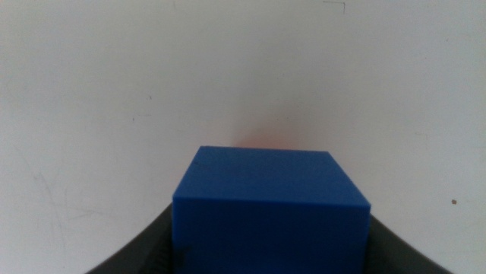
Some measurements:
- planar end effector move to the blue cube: Right by 0.1 centimetres and up by 1.6 centimetres.
